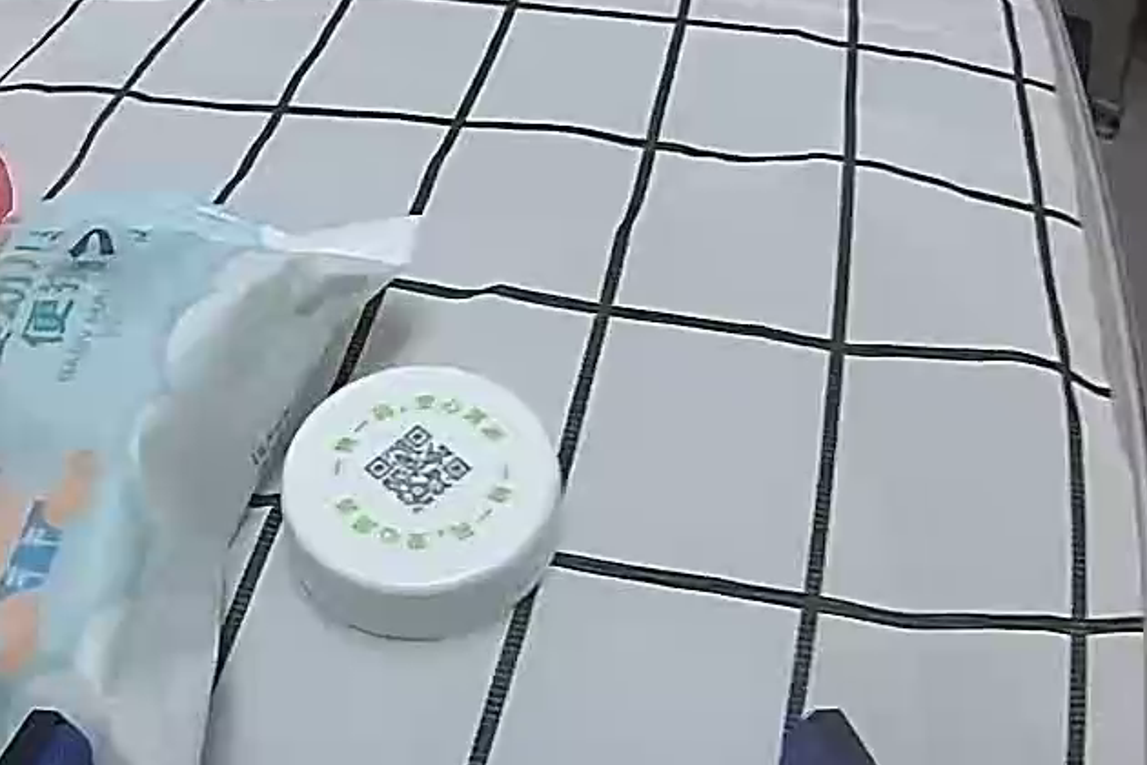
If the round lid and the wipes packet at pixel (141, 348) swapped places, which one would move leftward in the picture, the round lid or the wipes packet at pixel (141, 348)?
The round lid

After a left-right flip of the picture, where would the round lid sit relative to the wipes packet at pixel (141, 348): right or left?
Left

